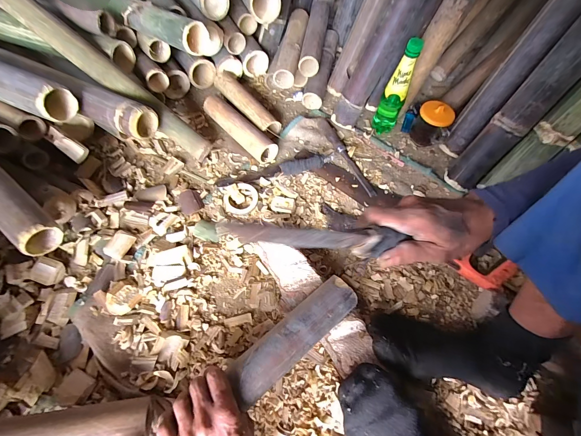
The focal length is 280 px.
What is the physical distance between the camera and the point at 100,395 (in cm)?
43.2

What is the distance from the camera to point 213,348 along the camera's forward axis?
463 millimetres

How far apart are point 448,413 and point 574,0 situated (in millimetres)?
710

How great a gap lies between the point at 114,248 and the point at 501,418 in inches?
28.44

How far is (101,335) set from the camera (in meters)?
0.456

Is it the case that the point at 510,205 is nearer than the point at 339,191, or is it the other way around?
the point at 510,205

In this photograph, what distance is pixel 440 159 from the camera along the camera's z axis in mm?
701

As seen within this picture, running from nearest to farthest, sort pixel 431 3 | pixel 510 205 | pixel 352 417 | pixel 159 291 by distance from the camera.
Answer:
pixel 510 205 → pixel 352 417 → pixel 159 291 → pixel 431 3

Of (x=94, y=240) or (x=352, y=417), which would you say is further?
(x=94, y=240)

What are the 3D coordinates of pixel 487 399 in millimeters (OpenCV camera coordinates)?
(319, 295, 453)

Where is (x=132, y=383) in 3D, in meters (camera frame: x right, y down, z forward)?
(-0.245, 0.256, 0.434)

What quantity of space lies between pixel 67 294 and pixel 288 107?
2.108ft

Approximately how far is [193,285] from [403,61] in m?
0.606

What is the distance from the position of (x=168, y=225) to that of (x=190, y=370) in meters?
0.274

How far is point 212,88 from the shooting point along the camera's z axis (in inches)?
30.28

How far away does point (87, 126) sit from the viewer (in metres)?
0.652

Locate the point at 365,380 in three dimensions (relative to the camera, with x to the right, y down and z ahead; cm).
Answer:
(10.6, 23.0, 39.4)

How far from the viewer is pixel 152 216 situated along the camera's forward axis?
22.95 inches

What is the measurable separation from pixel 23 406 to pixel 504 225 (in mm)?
702

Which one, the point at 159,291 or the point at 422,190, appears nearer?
the point at 159,291

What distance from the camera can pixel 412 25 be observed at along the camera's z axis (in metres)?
0.571

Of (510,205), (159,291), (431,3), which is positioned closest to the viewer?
(510,205)

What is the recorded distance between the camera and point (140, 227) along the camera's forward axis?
1.855 feet
